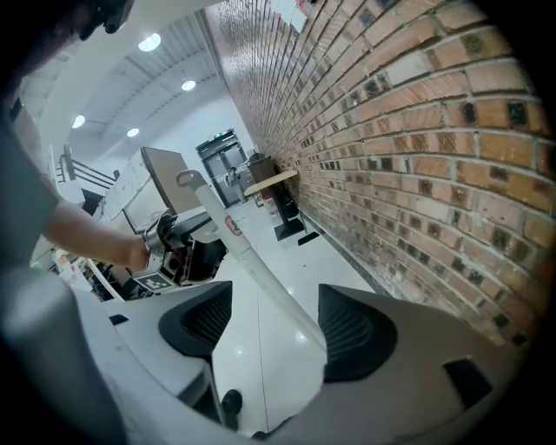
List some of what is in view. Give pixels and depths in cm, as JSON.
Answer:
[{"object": "long white pole", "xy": [228, 228], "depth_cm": 15.6}]

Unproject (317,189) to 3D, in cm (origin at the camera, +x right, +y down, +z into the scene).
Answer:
(35.7, -24.9, 101.8)

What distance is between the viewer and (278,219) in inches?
81.98

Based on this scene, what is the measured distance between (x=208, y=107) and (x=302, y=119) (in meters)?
6.533

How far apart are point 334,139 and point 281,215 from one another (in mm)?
1264

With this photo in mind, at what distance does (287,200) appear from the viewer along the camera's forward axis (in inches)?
84.86

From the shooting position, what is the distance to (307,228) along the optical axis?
162.6 cm

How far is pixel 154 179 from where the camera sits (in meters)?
1.175

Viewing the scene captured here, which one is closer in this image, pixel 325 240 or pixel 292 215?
pixel 325 240

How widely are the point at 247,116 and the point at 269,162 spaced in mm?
1989

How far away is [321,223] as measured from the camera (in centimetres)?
128.2

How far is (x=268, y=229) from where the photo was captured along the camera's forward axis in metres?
2.068

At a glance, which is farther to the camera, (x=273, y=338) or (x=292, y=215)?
(x=292, y=215)

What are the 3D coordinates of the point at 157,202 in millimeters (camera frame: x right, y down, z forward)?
(-1400, -213, 1270)

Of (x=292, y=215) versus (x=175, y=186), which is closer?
(x=175, y=186)

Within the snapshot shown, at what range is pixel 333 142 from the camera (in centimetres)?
54.6

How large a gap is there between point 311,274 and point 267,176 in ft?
5.390

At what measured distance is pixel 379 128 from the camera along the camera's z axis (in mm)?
284
